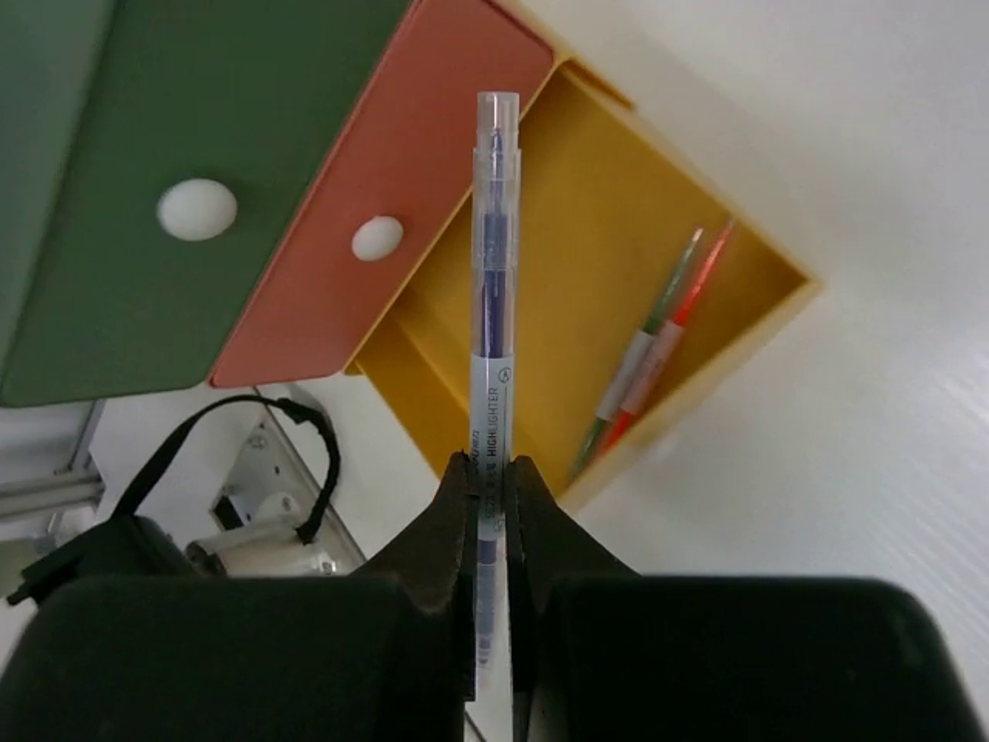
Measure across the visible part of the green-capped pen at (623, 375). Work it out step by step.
Physical size ≈ 13.9 cm
Endpoints: (571, 478), (698, 230)
Size in pixels = √((698 − 571)² + (478 − 230)²) = 279 px
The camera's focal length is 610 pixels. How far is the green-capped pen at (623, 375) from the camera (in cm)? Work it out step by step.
Distance = focal length × physical size / size in pixels = 610 × 13.9 / 279 = 30.4 cm
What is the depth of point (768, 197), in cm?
26.1
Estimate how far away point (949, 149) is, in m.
0.23
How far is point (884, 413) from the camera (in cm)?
24.2
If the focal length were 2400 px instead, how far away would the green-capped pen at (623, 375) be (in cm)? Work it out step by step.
Distance = focal length × physical size / size in pixels = 2400 × 13.9 / 279 = 119.6 cm
